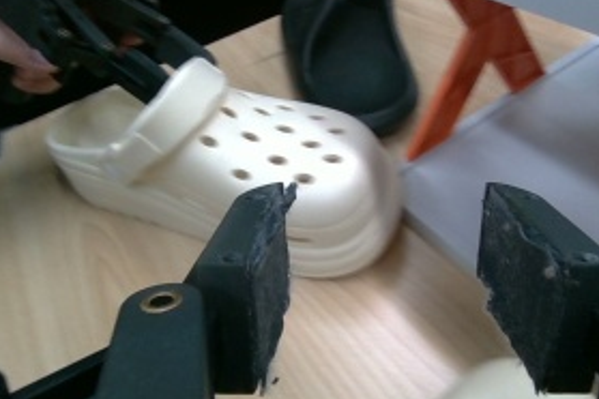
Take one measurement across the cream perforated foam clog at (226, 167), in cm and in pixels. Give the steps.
Real span ≈ 9.9 cm
Edge pixels: (202, 239), (252, 93)
Span in the image = √((252 − 202)² + (239 − 93)²) = 154 px
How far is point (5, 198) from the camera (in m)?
0.365
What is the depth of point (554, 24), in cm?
43.9
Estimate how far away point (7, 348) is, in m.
0.272
